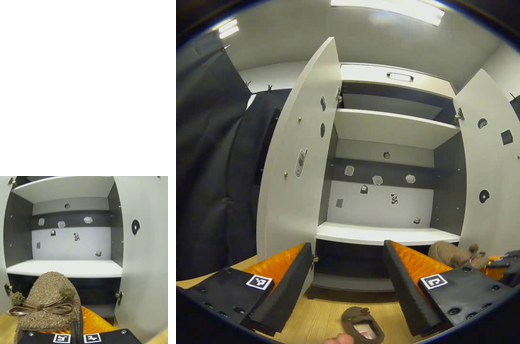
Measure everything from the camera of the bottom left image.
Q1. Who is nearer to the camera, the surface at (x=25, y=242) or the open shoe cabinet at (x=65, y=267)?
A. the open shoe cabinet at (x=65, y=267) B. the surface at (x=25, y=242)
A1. A. the open shoe cabinet at (x=65, y=267)

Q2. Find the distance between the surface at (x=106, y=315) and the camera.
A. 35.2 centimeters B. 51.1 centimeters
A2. A. 35.2 centimeters

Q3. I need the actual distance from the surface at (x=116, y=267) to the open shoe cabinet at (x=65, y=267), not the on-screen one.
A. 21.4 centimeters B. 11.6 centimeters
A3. A. 21.4 centimeters

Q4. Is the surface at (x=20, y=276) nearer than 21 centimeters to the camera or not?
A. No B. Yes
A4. A. No

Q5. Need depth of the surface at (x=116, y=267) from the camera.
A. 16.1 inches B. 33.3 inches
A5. A. 16.1 inches

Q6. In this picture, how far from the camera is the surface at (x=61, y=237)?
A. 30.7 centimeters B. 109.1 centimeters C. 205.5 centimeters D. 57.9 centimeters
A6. D. 57.9 centimeters

